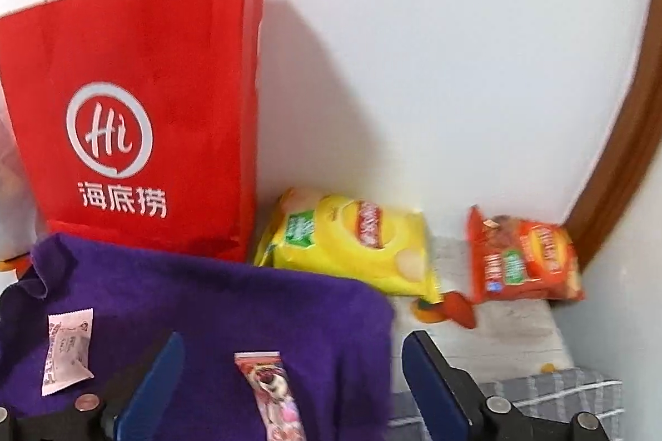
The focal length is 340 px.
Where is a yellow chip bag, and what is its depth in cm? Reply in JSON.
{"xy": [353, 244], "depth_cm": 33.1}
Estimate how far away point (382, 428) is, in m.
0.197
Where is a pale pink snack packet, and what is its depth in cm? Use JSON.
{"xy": [67, 352], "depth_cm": 22.1}
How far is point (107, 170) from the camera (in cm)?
25.5
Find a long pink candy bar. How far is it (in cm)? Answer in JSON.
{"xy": [284, 427], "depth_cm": 20.8}
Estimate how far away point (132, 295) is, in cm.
29.8
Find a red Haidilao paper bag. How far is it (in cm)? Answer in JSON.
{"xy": [142, 116], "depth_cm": 22.1}
